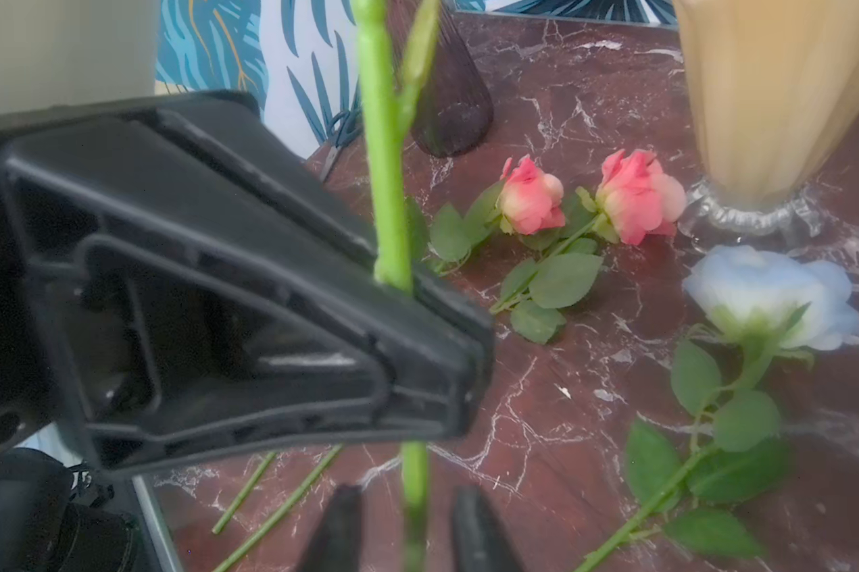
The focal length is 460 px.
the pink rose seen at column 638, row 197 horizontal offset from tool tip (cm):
right by 18.4
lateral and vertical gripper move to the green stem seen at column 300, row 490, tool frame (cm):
left by 8.7, then down by 24.9
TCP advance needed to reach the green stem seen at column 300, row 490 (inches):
7.5
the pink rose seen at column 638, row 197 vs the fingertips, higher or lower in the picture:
higher
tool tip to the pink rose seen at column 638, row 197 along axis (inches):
11.0
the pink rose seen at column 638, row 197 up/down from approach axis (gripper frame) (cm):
down by 4.2
